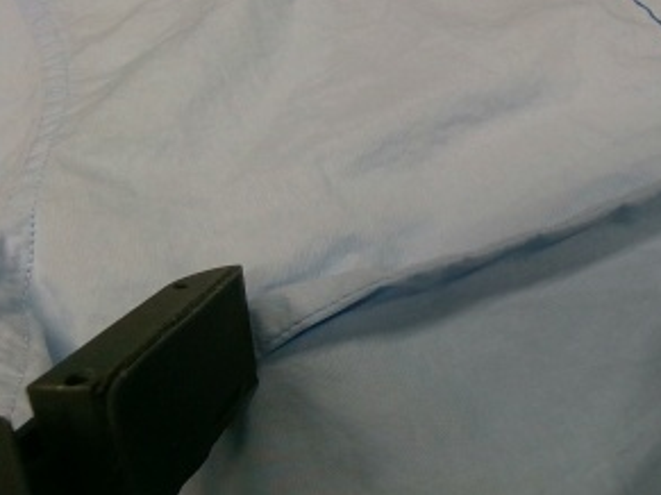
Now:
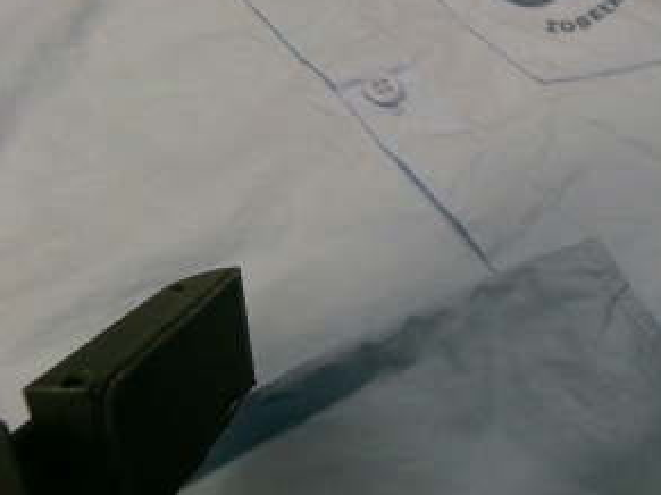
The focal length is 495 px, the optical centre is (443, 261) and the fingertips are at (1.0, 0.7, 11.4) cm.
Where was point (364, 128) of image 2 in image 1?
[635, 2]
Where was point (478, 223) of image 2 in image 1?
out of view
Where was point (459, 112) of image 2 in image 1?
out of view
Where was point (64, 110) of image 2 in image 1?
out of view
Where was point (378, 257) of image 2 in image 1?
out of view
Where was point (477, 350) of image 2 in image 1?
out of view
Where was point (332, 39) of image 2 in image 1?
out of view
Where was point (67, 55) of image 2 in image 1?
out of view
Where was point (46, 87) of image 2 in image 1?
out of view
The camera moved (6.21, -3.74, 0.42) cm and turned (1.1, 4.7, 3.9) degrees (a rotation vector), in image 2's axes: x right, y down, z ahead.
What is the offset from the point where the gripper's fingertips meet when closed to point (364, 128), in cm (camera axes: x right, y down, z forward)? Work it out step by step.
Match in image 1: (635, 2)
Lens distortion: small
Corrected for the turn = (635, 2) rotated by (-1.1, -4.7, -3.9) degrees = (571, 10)
Shift in x = 571 - 364 = 207 px
Pixels from centre = 571 - 443 = 128 px
Depth = (focal length * move right - pixels from centre * move ahead) / shift = (495 * 6.21 - 128 * 0.42) / 207 = (3073.95 - 53.76) / 207 = 3020.19 / 207 = 14.6 cm
Right of the camera = (x - centre x) * depth / focal length = (364 - 443) * 14.6 / 495 = -2.3 cm
Down from the camera = (y - centre y) * depth / focal length = (128 - 261) * 14.6 / 495 = -3.9 cm
From the fingertips = (right, down, depth) - fingertips = (-2.3, -3.9, 14.6) - (1.0, 0.7, 11.4) = (-3.3, -4.6, 3.2) cm
Between the fingers? no
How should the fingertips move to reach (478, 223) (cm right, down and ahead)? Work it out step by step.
Match in image 1: out of view, so can't triangulate
Depth: about 12.9 cm
Right of the camera = (x - centre x) * depth / focal length = (478 - 443) * 12.9 / 495 = 0.9 cm
Down from the camera = (y - centre y) * depth / focal length = (223 - 261) * 12.9 / 495 = -1.0 cm
From the fingertips = (right, down, depth) - fingertips = (0.9, -1.0, 12.9) - (1.0, 0.7, 11.4) = (-0.1, -1.7, 1.5) cm
Between the fingers? no
